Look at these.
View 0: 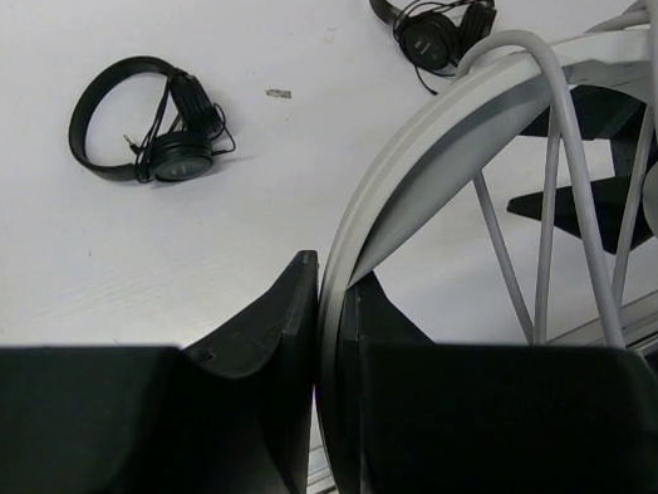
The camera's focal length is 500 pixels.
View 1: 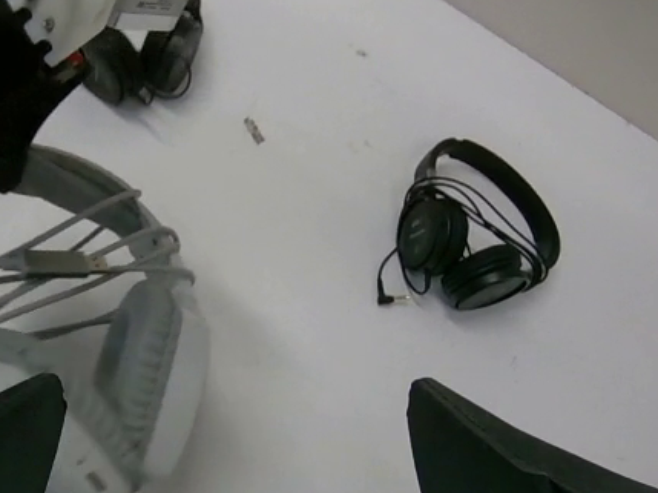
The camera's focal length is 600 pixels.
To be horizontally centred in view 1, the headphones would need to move right.
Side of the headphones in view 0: right.
